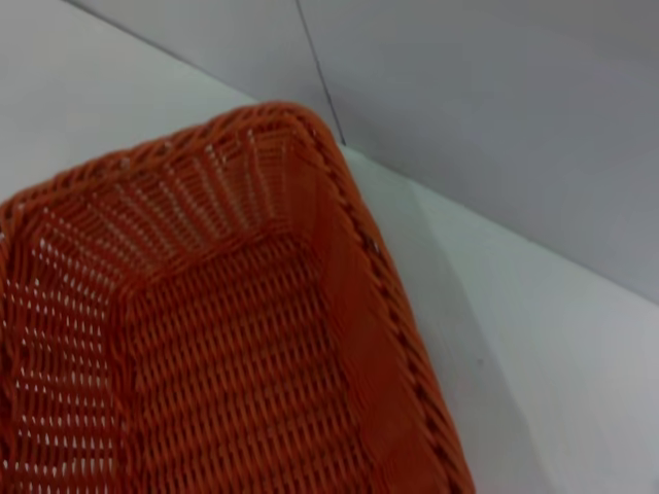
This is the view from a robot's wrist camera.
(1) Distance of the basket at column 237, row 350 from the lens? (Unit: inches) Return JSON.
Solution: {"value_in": 16.2}
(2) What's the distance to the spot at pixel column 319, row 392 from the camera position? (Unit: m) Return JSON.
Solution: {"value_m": 0.386}
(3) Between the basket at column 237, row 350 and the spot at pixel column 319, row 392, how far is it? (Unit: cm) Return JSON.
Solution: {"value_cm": 6.4}
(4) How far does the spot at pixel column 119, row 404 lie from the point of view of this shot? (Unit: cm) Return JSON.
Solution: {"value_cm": 40.3}
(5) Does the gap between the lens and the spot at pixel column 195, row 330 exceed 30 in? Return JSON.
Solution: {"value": false}
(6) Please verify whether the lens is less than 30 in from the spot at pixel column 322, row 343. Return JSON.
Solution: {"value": true}
